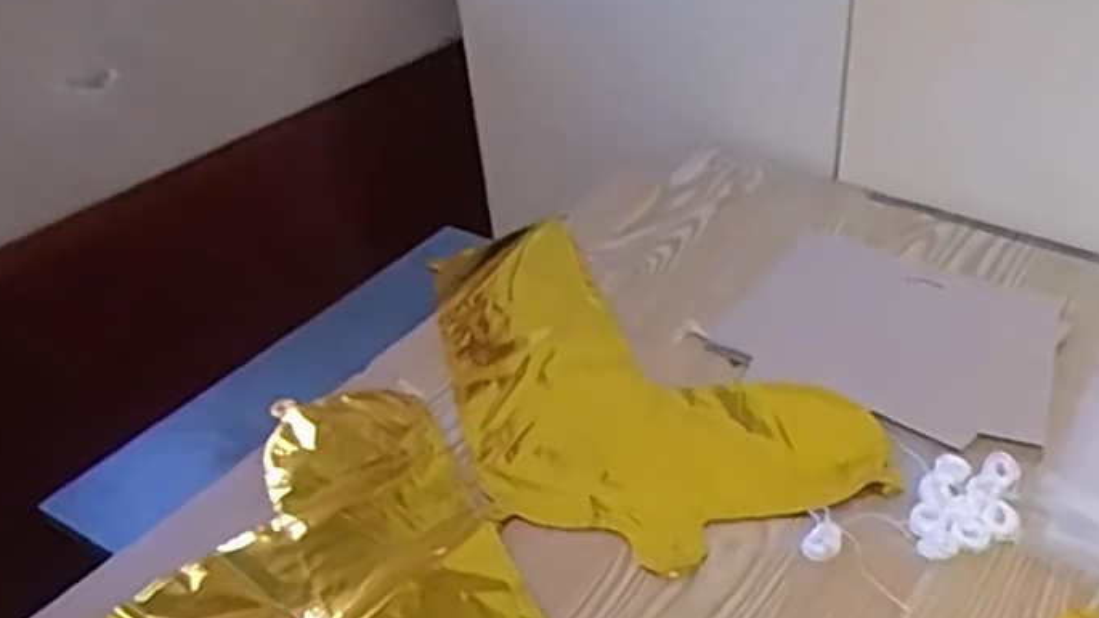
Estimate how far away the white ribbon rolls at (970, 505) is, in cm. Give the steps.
Opposite edges: (905, 522), (1020, 522)
True size: about 6.6 cm
Size in the image = 1020 - 905 = 115 px
Focal length: about 1020 px
Depth = focal length * true size / size in the image = 1020 * 6.6 / 115 = 58.5 cm
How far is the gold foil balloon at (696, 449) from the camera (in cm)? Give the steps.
Opposite edges: (447, 262), (841, 503)
True size: about 32.2 cm
Size in the image = sqrt((841 - 447)^2 + (503 - 262)^2) = 462 px
Depth = focal length * true size / size in the image = 1020 * 32.2 / 462 = 71.1 cm
